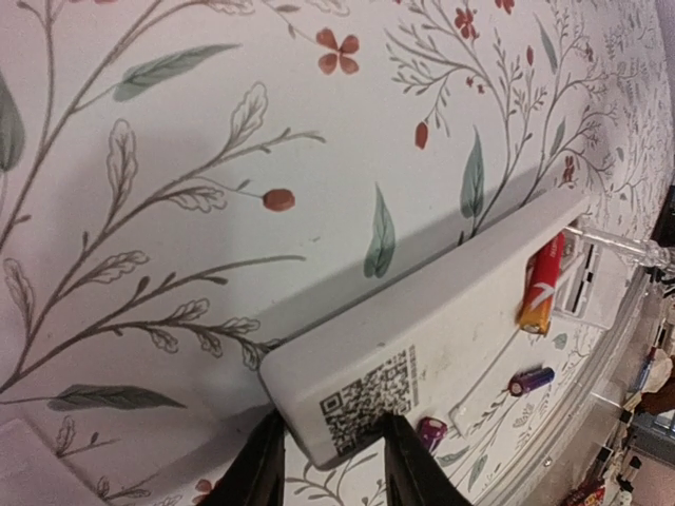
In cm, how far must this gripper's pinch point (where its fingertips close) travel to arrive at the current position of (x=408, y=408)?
2.2

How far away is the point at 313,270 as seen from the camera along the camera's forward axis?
9.3 centimetres

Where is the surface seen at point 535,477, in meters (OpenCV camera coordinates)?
(0.185, 0.211, 0.249)

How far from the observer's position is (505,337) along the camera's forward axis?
115mm

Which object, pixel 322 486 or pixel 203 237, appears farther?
pixel 322 486

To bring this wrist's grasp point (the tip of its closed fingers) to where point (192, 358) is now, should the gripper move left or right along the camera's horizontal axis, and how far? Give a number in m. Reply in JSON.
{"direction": "left", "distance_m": 0.035}

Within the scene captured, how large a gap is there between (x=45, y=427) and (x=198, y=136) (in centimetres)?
8.2

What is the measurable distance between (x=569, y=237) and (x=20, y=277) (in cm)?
18.6

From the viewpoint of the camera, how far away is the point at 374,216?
100 millimetres

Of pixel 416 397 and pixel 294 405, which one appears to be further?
pixel 416 397

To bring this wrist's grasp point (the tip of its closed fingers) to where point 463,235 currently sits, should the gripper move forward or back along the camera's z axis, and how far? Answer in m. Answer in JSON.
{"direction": "forward", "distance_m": 0.028}

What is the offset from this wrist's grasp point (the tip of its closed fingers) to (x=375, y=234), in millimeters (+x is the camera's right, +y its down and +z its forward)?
(12, -56, 8)

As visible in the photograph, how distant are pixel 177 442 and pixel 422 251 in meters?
0.093

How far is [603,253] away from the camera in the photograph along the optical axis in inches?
6.66

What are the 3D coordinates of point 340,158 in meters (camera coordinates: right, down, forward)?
(0.002, -0.023, 0.091)

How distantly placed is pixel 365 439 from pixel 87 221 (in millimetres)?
87

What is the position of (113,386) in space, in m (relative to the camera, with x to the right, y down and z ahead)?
(-0.053, 0.033, 0.071)

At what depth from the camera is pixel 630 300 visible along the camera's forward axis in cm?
31.4

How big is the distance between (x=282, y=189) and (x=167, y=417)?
0.066 metres

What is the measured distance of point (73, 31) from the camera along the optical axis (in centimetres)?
5.2

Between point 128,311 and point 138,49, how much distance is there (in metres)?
0.057

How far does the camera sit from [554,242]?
0.393 ft

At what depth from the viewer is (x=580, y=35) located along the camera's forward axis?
15.5 centimetres

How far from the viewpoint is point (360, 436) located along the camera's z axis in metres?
0.087
